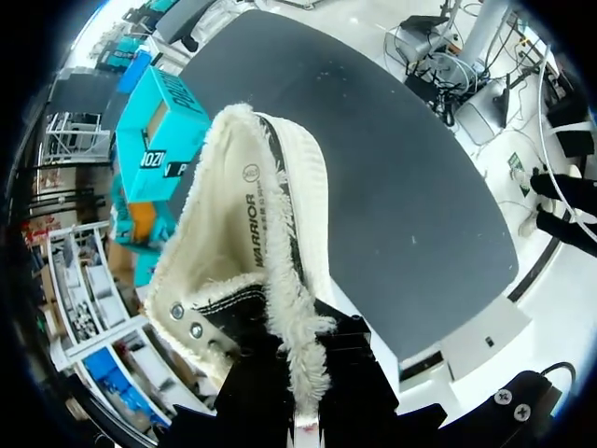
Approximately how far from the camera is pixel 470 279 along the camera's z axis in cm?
29.8

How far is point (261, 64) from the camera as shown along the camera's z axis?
0.37m

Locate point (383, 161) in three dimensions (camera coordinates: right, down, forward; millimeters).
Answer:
(146, -127, 329)

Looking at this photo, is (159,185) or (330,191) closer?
(330,191)

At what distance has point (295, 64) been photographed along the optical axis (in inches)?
13.57

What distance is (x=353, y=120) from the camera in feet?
1.09

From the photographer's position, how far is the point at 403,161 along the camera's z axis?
12.50 inches

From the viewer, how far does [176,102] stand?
32.4 centimetres

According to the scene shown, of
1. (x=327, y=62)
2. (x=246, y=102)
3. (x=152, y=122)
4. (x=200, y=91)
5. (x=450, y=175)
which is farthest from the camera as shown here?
(x=152, y=122)

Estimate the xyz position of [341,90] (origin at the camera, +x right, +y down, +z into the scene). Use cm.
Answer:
(7.7, -28.8, 32.8)

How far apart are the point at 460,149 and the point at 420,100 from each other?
127 mm

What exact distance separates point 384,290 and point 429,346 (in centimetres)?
20.8

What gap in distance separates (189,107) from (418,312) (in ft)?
2.36

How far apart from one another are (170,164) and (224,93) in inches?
9.48

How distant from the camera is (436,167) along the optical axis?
29.9cm

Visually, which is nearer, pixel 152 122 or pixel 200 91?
pixel 200 91

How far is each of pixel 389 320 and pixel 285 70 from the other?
0.61 meters

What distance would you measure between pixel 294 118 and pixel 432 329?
1.812 feet

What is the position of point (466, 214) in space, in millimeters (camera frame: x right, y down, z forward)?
(317, -31, 289)

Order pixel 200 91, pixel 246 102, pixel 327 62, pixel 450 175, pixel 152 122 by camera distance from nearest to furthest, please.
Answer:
1. pixel 450 175
2. pixel 327 62
3. pixel 246 102
4. pixel 200 91
5. pixel 152 122

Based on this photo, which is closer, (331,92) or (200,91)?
(331,92)

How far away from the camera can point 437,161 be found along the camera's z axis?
0.30 m

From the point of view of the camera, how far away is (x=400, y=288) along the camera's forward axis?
0.35m
